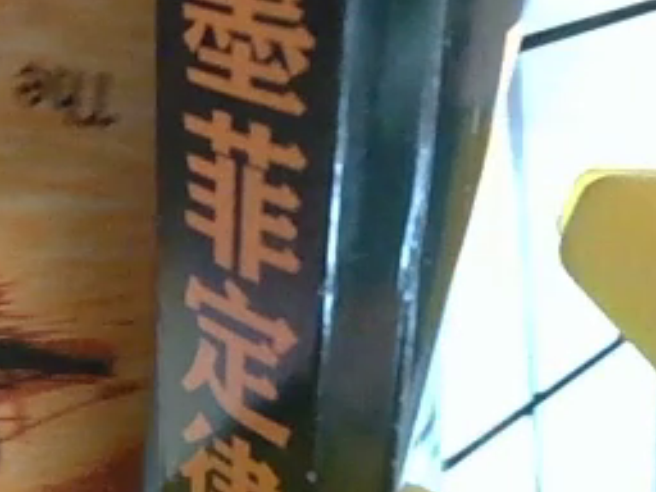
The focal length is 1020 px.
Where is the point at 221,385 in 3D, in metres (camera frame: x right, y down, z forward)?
(-0.007, 0.009, 0.064)

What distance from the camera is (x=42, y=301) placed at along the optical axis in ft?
0.48

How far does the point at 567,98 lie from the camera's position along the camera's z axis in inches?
11.10

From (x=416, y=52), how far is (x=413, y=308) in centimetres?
1.6

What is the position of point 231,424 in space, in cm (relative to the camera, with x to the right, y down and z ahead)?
(-0.6, 1.1, 6.5)

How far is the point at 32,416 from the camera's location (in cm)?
14.8

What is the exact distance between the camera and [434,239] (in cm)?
6.4

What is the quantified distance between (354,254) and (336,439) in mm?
12

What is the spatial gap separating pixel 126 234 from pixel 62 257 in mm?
12

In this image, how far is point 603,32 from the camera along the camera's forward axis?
0.956 ft

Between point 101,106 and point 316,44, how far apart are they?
0.334 ft

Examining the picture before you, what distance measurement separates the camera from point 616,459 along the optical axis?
0.33m

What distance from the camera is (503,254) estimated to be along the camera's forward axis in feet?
0.88

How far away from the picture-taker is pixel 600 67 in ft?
0.96

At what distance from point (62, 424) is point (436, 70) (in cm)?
11.1

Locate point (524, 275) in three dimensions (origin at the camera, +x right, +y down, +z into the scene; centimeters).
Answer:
(5.2, 0.7, 27.6)

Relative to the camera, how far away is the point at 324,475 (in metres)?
0.06
